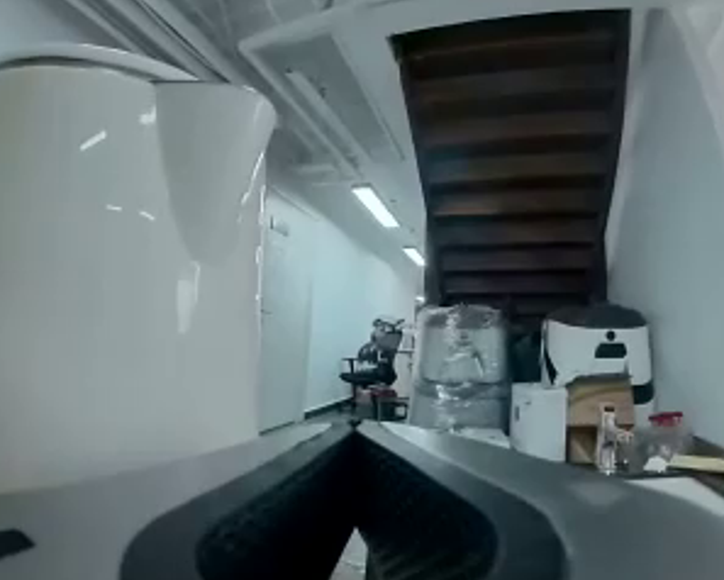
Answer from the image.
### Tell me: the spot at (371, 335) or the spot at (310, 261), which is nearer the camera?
spot at (310, 261)

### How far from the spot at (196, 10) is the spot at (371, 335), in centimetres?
419

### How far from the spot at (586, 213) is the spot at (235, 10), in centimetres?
264

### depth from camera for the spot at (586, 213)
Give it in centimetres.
233

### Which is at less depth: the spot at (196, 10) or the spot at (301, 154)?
spot at (196, 10)

